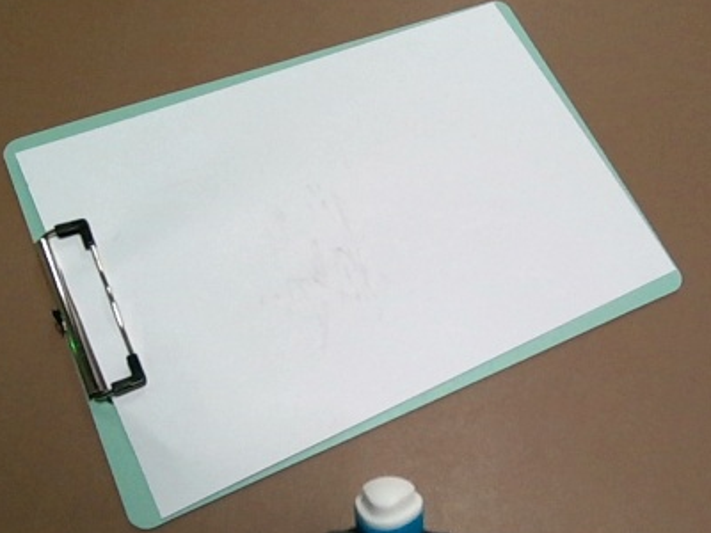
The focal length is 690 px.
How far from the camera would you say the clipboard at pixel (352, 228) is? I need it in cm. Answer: About 37.2 centimeters.
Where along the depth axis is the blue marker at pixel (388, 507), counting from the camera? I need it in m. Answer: About 0.150 meters.
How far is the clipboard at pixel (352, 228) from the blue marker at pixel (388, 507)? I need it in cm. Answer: About 24.3 centimeters.
